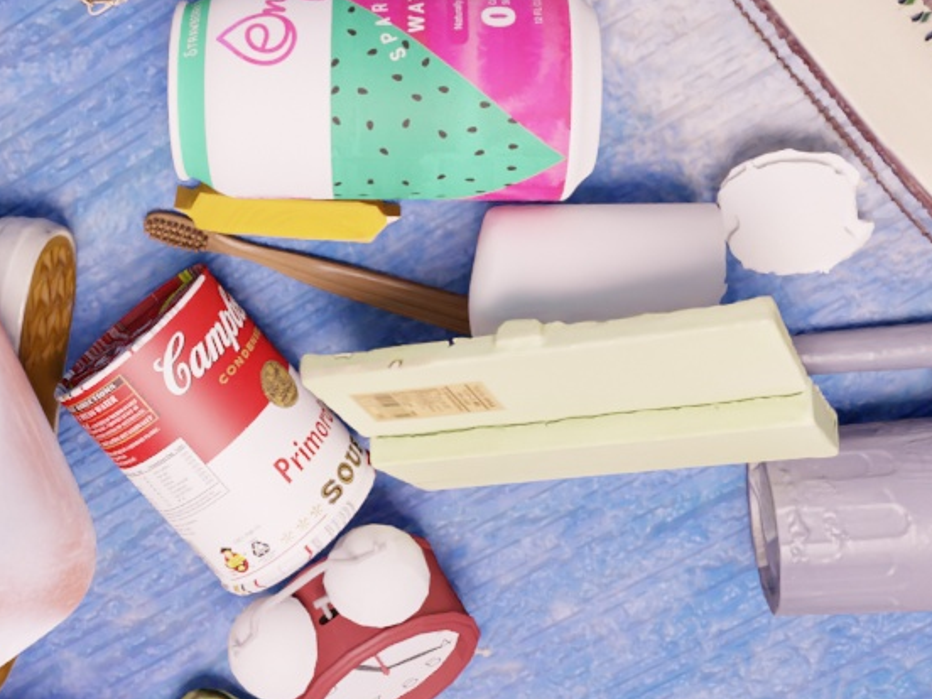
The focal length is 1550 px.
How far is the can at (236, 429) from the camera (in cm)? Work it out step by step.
Edges: (120, 319), (322, 550)
True size ≈ 13.3 cm
Size in the image = √((322 − 120)² + (550 − 319)²) = 307 px
Distance from the camera = focal length × true size / size in the image = 1550 × 13.3 / 307 = 67.1 cm
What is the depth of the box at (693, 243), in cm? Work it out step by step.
Edges: (467, 299), (867, 219)
True size ≈ 16.8 cm
Size in the image = √((867 − 467)² + (299 − 219)²) = 408 px
Distance from the camera = focal length × true size / size in the image = 1550 × 16.8 / 408 = 63.8 cm
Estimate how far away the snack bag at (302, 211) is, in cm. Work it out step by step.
Edges: (174, 203), (395, 221)
True size ≈ 9.7 cm
Size in the image = √((395 − 174)² + (221 − 203)²) = 222 px
Distance from the camera = focal length × true size / size in the image = 1550 × 9.7 / 222 = 67.7 cm
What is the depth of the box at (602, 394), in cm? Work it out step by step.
Edges: (338, 414), (809, 373)
True size ≈ 19.0 cm
Size in the image = √((809 − 338)² + (414 − 373)²) = 473 px
Distance from the camera = focal length × true size / size in the image = 1550 × 19.0 / 473 = 62.3 cm
